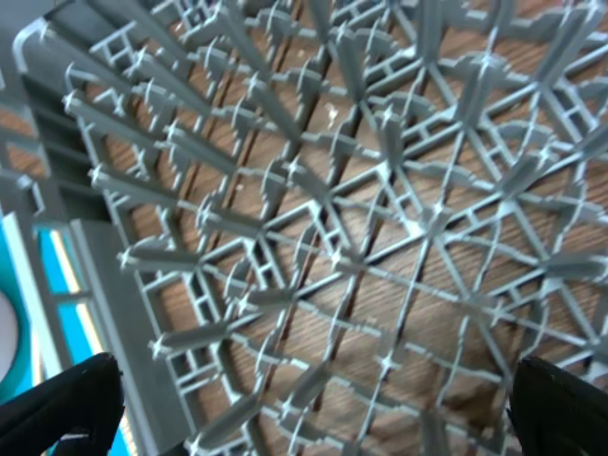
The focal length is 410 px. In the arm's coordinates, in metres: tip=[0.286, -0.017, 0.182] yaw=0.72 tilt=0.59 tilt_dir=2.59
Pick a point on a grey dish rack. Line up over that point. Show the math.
Grey dish rack: pixel (120, 43)
Spot straight below the gripper: (371, 313)
Gap right in the picture ≈ -0.202 m
Gap up in the picture ≈ 0.216 m
Picture right, in the arm's axes = (cos(yaw), sin(yaw)) = (cos(0.72), sin(0.72)) = (0.752, 0.659)
Picture up, in the arm's axes = (-sin(yaw), cos(yaw)) = (-0.659, 0.752)
Move = gap right · picture right + gap up · picture up = -0.202 · (0.752, 0.659) + 0.216 · (-0.659, 0.752) = (-0.294, 0.029) m
Goal = tip + move = (0.286, -0.017) + (-0.294, 0.029) = (-0.008, 0.012) m
Length of the move = √((-0.294)² + 0.029²) = 0.295 m
Lined up already (within 0.02 m)? 0.295 ≥ 0.02, so no
